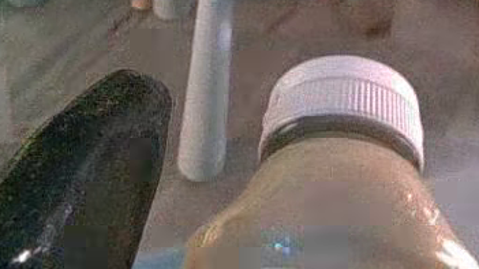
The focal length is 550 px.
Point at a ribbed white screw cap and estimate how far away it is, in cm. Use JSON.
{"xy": [354, 86], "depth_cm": 13.2}
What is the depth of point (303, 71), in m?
0.140
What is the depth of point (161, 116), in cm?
9.9
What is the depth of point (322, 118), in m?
0.123
